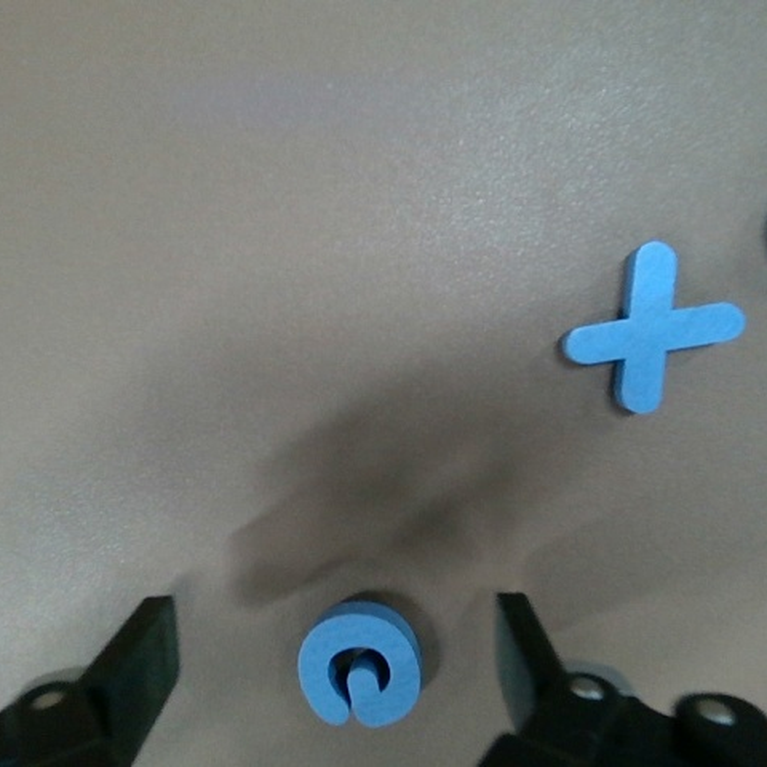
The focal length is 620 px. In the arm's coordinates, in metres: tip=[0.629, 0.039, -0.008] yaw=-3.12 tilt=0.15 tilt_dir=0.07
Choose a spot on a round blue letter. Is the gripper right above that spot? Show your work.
Round blue letter: pixel (360, 662)
Going straight down, the gripper lands at: (336, 611)
Error right in the image ≈ 0.007 m
Error up in the image ≈ -0.010 m
Image right, in the arm's axes = (cos(yaw), sin(yaw)) = (cos(-3.12), sin(-3.12)) = (-1.000, -0.022)
Image up, in the arm's axes = (-sin(yaw), cos(yaw)) = (0.022, -1.000)
Move = error right * image right + error up * image up = 0.007 * (-1.000, -0.022) + (-0.010) * (0.022, -1.000) = (-0.007, 0.010) m
Target = tip + move = (0.629, 0.039) + (-0.007, 0.010) = (0.622, 0.049) m
Distance to move = sqrt((-0.007)^2 + 0.010^2) = 0.012 m
Lined up (within 0.02 m)? 0.012 < 0.02, so yes
